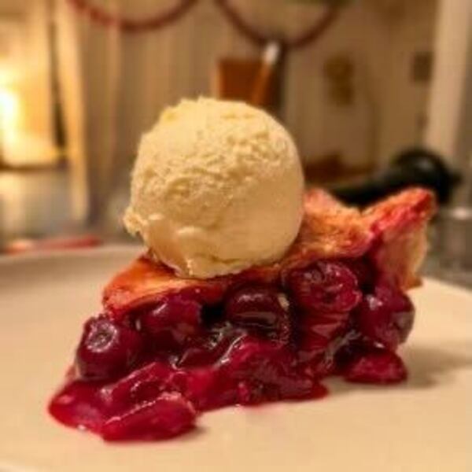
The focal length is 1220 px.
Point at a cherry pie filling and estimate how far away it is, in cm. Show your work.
Location: (235, 349)
Opposite edges: (53, 400), (411, 305)
Size in the image = √((411 − 53)² + (400 − 305)²) = 370 px
True size ≈ 10.7 cm
Distance from the camera = focal length × true size ÷ size in the image = 1220 × 10.7 ÷ 370 = 35.3 cm
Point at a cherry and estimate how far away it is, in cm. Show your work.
Location: (152, 419)
Opposite edges: (101, 432), (194, 409)
Size in the image = √((194 − 101)² + (432 − 409)²) = 96 px
True size ≈ 2.6 cm
Distance from the camera = focal length × true size ÷ size in the image = 1220 × 2.6 ÷ 96 = 33.0 cm
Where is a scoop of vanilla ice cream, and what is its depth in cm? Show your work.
Location: (215, 188)
Opposite edges: (179, 274), (250, 106)
Size in the image = √((250 − 179)² + (274 − 106)²) = 182 px
True size ≈ 5.4 cm
Distance from the camera = focal length × true size ÷ size in the image = 1220 × 5.4 ÷ 182 = 36.2 cm
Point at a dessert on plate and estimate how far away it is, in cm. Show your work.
Location: (241, 281)
Opposite edges: (49, 407), (423, 189)
Size in the image = √((423 − 49)² + (407 − 189)²) = 433 px
True size ≈ 12.8 cm
Distance from the camera = focal length × true size ÷ size in the image = 1220 × 12.8 ÷ 433 = 36.1 cm
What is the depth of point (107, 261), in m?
0.469
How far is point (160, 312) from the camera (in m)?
0.348
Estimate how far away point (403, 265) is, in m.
0.385
